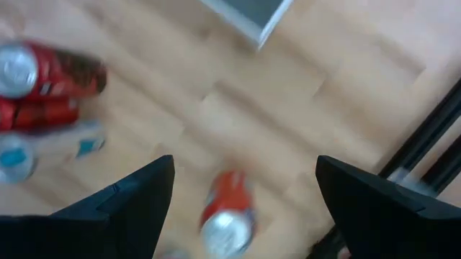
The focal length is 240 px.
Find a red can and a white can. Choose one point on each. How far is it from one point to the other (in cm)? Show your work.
Red can: pixel (47, 73), depth ≈ 24.3 cm
White can: pixel (40, 150), depth ≈ 24.8 cm
Offset across the image ≈ 8.2 cm
Depth offset = 24.8 - 24.3 = 0.5 cm
Straight-line distance = sqrt(offset across the image^2 + depth offset^2) = sqrt(8.2^2 + 0.5^2) = 8.2 cm
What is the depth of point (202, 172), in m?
0.366
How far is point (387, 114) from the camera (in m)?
0.334
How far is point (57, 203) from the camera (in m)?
0.391
